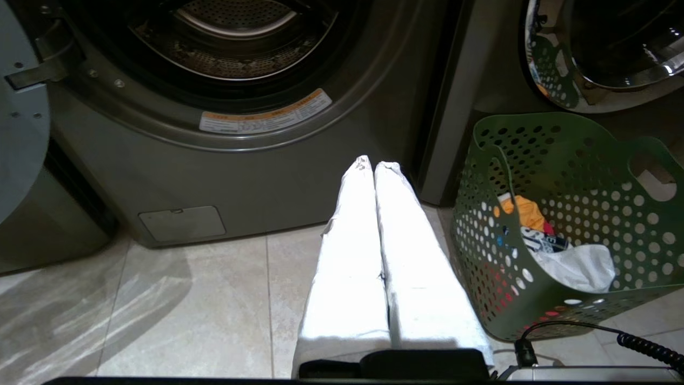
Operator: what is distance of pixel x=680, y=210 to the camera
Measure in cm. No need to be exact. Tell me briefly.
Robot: The distance from the camera to pixel x=680, y=210 is 55 centimetres.
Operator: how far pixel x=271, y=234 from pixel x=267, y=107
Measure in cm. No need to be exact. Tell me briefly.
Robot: Straight-line distance, pixel x=271, y=234 to pixel x=267, y=107: 35 centimetres.
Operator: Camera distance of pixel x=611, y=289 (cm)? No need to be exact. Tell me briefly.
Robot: By my estimate, pixel x=611, y=289 is 66 centimetres from the camera.
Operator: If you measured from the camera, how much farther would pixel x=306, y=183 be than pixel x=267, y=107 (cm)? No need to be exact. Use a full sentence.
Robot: Relative to the camera, pixel x=306, y=183 is deeper than pixel x=267, y=107 by 12 centimetres.
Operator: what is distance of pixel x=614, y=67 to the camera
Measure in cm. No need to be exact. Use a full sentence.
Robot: The distance from the camera to pixel x=614, y=67 comes out to 69 centimetres.
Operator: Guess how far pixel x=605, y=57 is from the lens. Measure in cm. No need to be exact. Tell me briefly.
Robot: Pixel x=605, y=57 has a depth from the camera of 67 centimetres.
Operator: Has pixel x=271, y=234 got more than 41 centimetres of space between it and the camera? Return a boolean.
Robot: True
